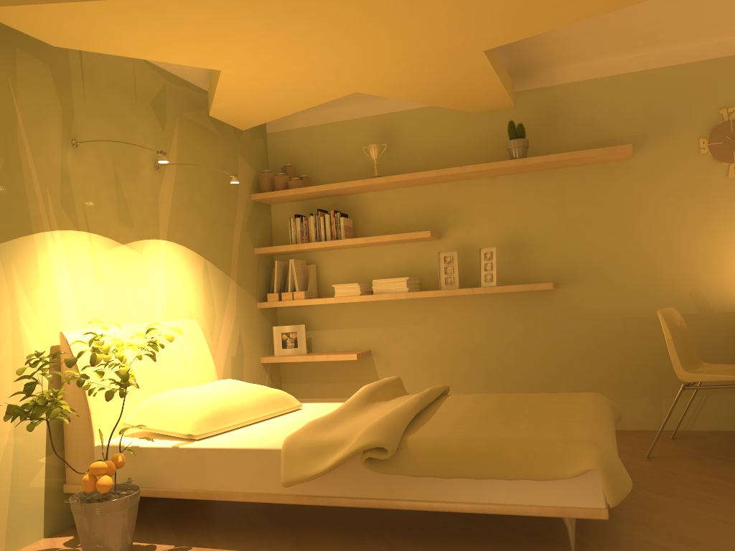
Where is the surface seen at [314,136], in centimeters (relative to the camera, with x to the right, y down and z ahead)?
(-40, -106, 486)

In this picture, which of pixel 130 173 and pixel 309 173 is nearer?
pixel 130 173

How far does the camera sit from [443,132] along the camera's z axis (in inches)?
178

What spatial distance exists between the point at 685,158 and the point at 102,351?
3.54 meters

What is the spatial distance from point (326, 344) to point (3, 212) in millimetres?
2560

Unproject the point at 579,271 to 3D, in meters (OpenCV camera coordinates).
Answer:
(1.40, -0.03, 4.20)

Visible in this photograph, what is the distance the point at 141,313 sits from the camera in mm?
3458

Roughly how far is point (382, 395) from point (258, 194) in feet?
6.83

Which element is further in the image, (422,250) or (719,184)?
(422,250)

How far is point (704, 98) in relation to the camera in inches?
156

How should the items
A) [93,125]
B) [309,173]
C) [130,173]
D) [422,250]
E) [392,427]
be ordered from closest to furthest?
[392,427] < [93,125] < [130,173] < [422,250] < [309,173]

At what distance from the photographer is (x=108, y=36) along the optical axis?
2.76 meters

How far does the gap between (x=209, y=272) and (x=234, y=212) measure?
55cm

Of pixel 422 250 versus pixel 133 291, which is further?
pixel 422 250

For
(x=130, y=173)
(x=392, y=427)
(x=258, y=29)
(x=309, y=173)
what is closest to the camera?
(x=392, y=427)

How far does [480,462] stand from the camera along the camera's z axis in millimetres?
2180

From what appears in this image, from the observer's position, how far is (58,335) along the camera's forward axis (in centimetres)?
292

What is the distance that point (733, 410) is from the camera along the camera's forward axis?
3.89m

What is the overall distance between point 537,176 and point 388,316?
1.43m

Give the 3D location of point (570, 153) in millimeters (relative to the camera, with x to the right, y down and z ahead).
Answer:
(1260, -758, 3942)

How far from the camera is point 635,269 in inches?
161

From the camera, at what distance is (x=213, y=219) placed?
165 inches

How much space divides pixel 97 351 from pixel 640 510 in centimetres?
231
